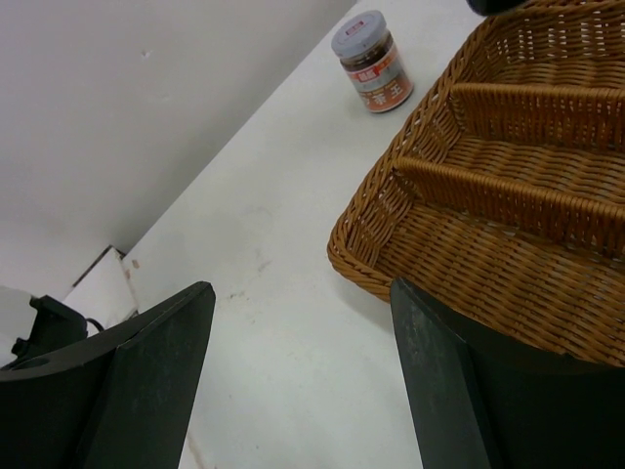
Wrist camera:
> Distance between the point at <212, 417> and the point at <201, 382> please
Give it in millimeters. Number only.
42
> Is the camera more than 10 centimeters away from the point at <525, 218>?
Yes.
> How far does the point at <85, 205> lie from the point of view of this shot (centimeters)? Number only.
61.7
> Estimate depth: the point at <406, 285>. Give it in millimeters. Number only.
130
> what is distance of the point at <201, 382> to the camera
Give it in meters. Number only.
0.387
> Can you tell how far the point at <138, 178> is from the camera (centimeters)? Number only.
64.8
